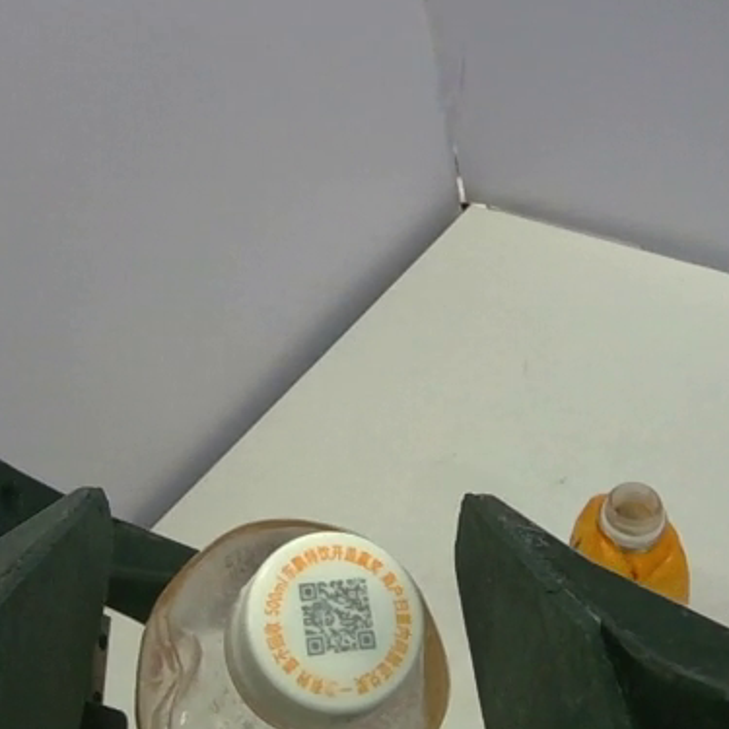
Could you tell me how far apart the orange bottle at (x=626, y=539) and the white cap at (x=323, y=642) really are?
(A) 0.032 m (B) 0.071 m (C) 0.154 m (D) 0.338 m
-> D
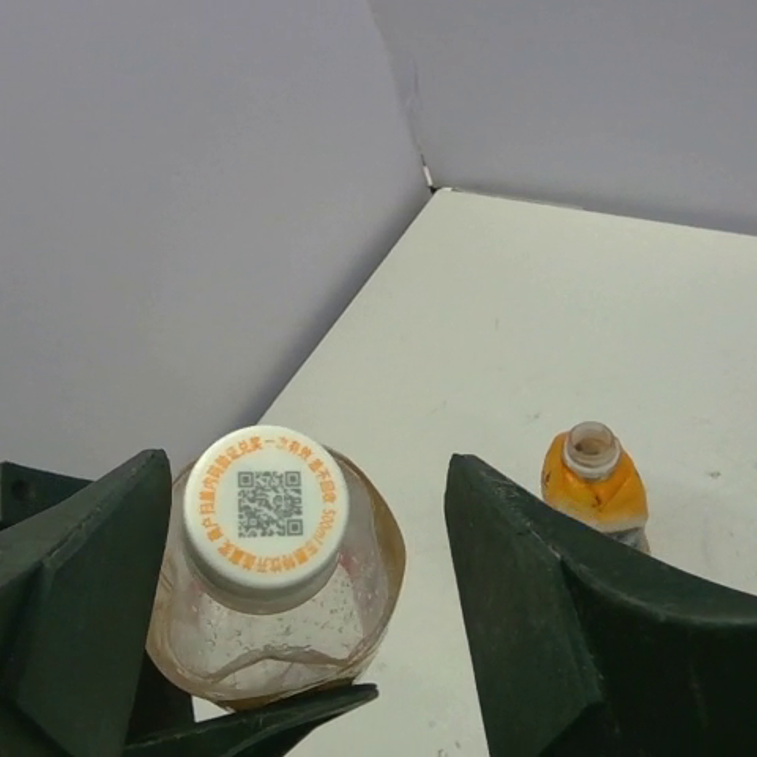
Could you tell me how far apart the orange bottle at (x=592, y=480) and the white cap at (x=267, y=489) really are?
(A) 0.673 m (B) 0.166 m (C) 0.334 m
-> C
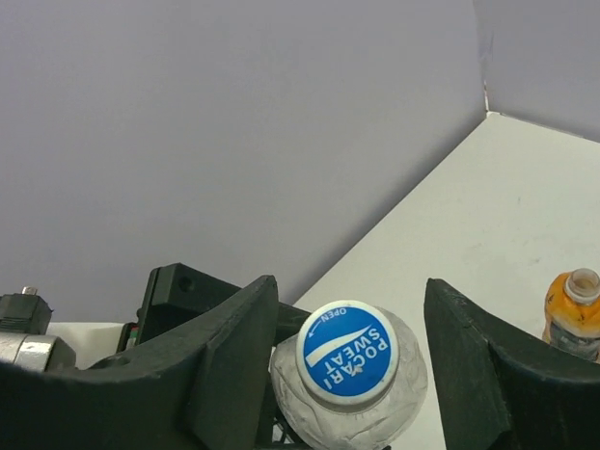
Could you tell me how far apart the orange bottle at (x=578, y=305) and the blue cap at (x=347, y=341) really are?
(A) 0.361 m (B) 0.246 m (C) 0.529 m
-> A
